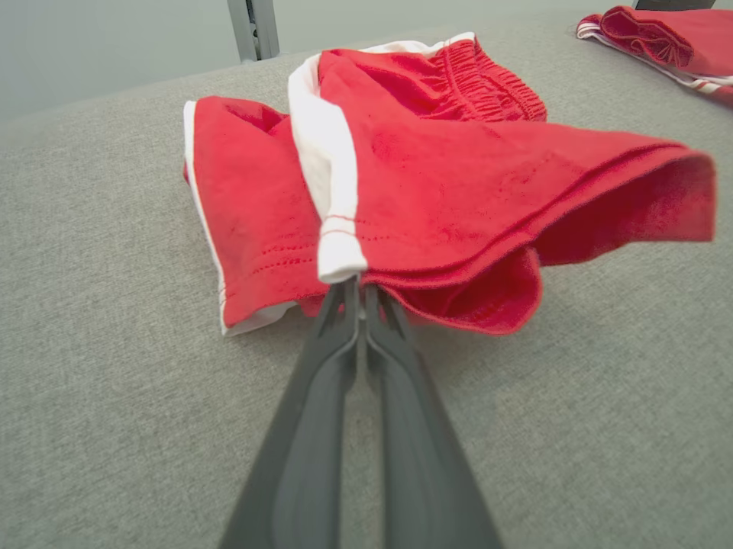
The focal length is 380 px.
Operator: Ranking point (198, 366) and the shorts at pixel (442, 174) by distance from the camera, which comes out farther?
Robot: Point (198, 366).
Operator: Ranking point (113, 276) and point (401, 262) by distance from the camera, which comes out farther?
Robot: Point (113, 276).
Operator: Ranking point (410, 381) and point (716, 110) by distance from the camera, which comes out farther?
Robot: Point (716, 110).
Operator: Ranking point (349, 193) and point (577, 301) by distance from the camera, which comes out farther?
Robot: Point (577, 301).
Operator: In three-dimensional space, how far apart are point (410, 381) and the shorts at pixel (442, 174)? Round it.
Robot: 3 inches.
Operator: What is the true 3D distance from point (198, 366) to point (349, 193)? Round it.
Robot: 4 inches.
